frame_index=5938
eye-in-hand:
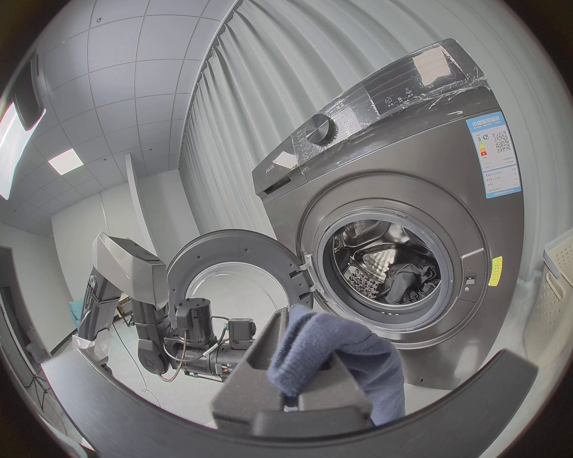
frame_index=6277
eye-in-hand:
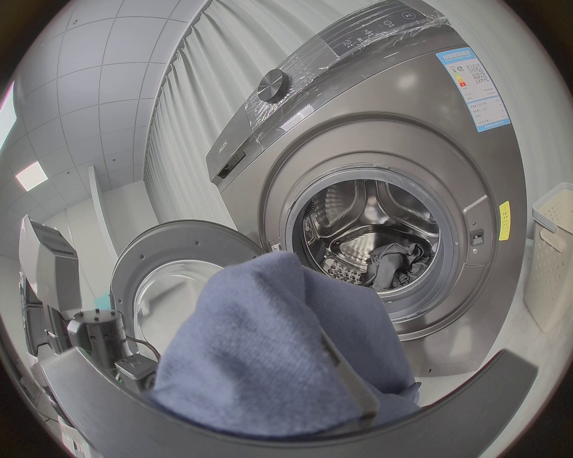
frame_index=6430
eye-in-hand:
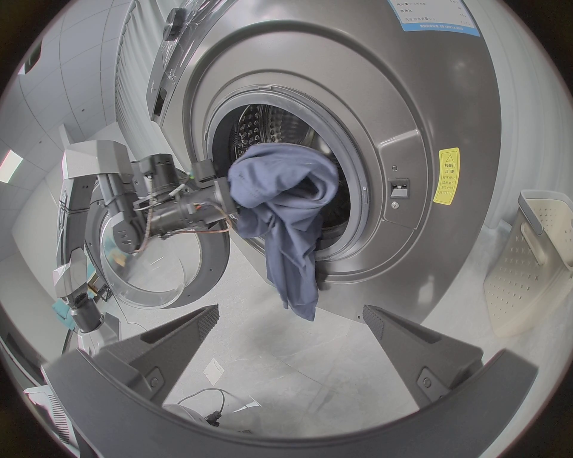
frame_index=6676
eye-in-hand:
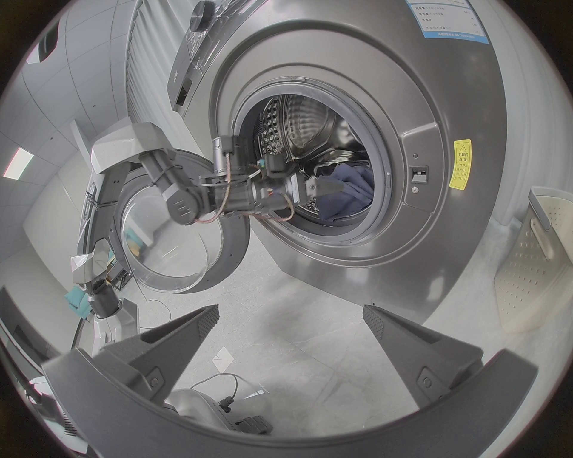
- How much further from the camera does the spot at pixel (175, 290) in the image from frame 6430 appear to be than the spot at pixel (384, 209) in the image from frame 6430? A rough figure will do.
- roughly 23 centimetres
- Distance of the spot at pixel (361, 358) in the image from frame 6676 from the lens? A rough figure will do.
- roughly 35 centimetres
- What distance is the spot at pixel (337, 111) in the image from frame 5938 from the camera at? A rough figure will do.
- roughly 23 centimetres
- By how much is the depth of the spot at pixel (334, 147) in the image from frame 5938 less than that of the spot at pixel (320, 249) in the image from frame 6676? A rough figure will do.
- 12 centimetres
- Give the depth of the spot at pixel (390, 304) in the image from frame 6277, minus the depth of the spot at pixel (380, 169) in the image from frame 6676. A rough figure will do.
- 13 centimetres
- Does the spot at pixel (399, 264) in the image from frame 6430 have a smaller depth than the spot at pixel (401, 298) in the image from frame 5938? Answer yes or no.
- yes
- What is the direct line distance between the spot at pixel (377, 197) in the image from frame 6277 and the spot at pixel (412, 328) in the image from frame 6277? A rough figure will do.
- roughly 38 centimetres
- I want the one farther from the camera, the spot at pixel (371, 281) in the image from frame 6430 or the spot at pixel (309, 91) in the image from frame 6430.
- the spot at pixel (371, 281) in the image from frame 6430
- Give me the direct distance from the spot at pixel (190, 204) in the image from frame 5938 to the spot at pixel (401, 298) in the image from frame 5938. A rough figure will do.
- roughly 500 centimetres
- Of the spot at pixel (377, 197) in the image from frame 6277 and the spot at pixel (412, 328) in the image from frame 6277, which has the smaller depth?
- the spot at pixel (412, 328) in the image from frame 6277
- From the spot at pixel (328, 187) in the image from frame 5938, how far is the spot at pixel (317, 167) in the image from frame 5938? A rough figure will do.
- roughly 5 centimetres
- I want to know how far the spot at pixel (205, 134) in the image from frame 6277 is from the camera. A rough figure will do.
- roughly 112 centimetres
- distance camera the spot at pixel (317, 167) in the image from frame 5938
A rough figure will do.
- roughly 31 centimetres
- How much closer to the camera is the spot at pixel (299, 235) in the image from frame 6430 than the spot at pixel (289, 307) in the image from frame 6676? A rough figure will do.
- 34 centimetres
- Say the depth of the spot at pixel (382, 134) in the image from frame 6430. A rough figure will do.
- roughly 11 centimetres
